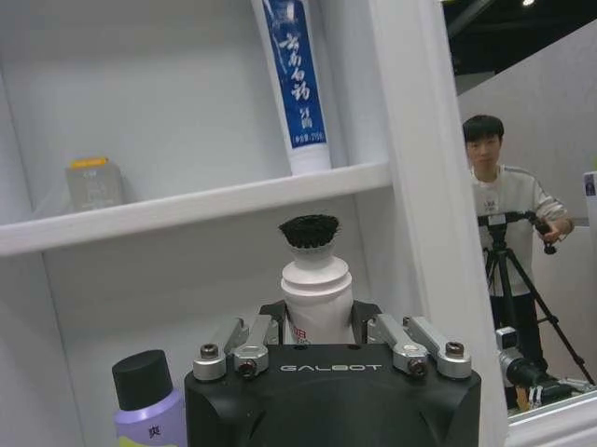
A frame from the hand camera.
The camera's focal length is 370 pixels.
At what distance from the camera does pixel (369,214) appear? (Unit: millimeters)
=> About 297 mm.
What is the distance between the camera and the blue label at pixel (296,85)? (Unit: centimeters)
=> Estimated at 27.6 cm.
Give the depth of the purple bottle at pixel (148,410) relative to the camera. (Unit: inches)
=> The depth is 9.1 in.
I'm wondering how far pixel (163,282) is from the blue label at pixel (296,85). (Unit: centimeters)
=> Approximately 19.6 cm.
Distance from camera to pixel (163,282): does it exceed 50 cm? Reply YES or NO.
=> NO
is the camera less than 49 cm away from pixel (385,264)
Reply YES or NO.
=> YES
